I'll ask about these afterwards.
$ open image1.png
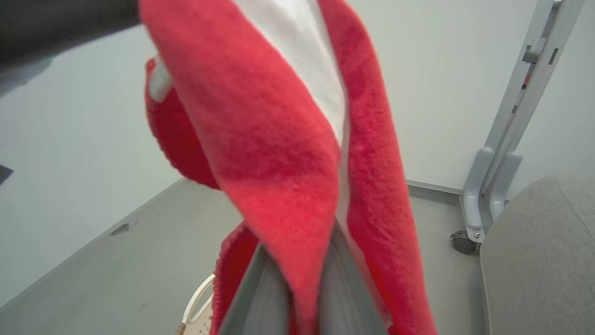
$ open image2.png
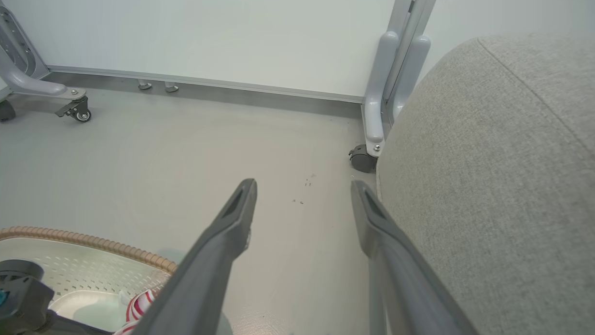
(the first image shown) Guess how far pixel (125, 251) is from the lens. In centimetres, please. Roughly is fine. 70
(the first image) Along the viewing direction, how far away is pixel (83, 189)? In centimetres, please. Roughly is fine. 57
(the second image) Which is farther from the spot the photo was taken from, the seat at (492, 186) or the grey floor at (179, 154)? grey floor
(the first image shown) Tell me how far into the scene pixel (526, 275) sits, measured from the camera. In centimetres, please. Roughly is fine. 33
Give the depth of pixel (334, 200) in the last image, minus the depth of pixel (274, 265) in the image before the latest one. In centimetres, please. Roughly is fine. 41
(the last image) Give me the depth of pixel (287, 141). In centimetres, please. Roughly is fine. 58
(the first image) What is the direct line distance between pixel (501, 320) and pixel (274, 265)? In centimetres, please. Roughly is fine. 48
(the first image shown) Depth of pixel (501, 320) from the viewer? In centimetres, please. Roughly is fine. 35
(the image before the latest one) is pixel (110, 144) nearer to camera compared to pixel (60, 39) No
